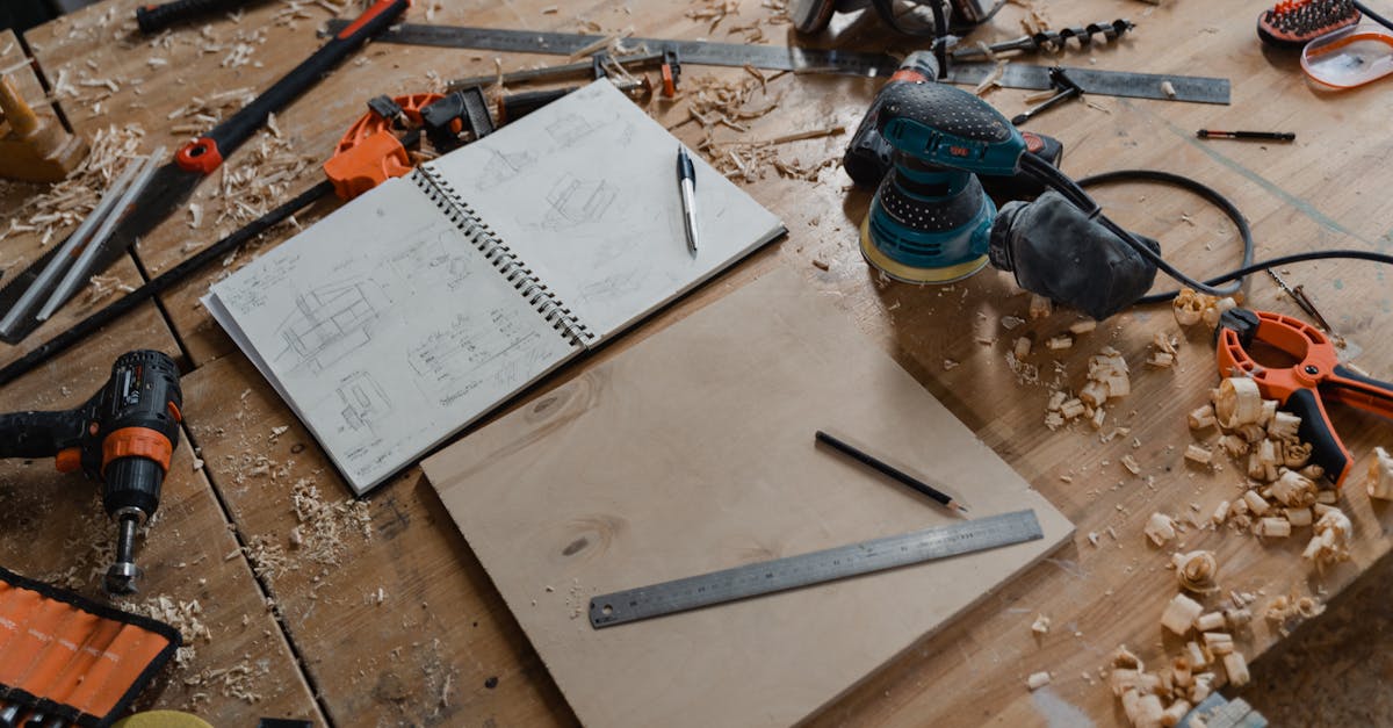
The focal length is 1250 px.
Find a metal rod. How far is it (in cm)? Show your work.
Position in the image: (99, 238)
Opposite edges: (43, 319), (163, 146)
Span in pixels = √((163 - 43)² + (319 - 146)²) = 211 px
True span ≈ 18.7 cm
Distance = focal length · true span / span in pixels = 1250 · 18.7 / 211 = 110.8 cm
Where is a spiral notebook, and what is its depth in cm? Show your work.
Position in the image: (480, 276)
Opposite edges: (266, 376), (709, 167)
Span in pixels = √((709 - 266)² + (376 - 167)²) = 490 px
True span ≈ 41.9 cm
Distance = focal length · true span / span in pixels = 1250 · 41.9 / 490 = 106.9 cm
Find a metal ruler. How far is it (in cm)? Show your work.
Position in the image: (802, 62)
Opposite edges: (329, 27), (1227, 89)
Span in pixels = √((1227 - 329)² + (89 - 27)²) = 900 px
True span ≈ 88.5 cm
Distance = focal length · true span / span in pixels = 1250 · 88.5 / 900 = 122.9 cm
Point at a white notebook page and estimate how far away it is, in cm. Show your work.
Position in the image: (385, 330)
Opposite edges: (210, 293), (564, 360)
Span in pixels = √((564 - 210)² + (360 - 293)²) = 360 px
True span ≈ 30.0 cm
Distance = focal length · true span / span in pixels = 1250 · 30.0 / 360 = 104.2 cm
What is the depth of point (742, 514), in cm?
91.8
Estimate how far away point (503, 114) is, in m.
1.203
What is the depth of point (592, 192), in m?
1.119
